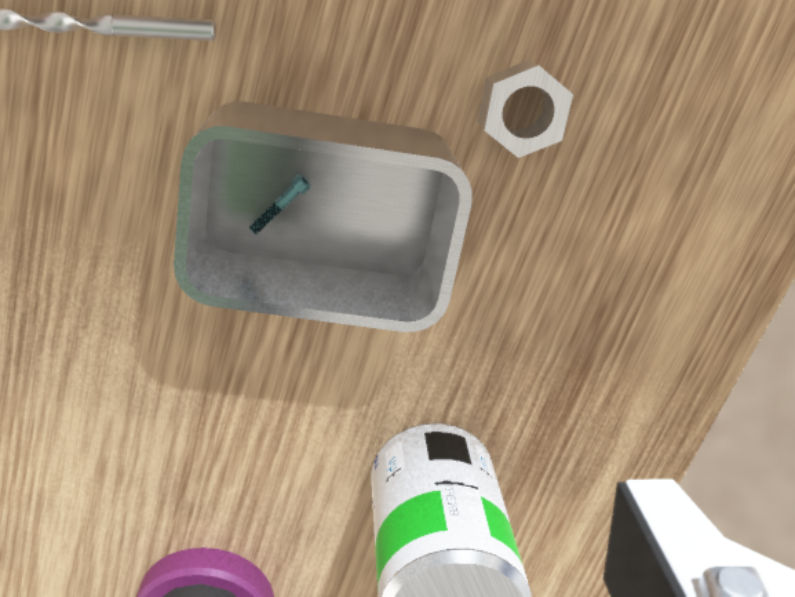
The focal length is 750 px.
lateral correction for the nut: right
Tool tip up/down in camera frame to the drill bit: up
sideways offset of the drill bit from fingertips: left by 11 cm
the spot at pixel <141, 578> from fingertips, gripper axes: left by 13 cm, down by 29 cm and forward by 29 cm
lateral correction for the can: right by 5 cm
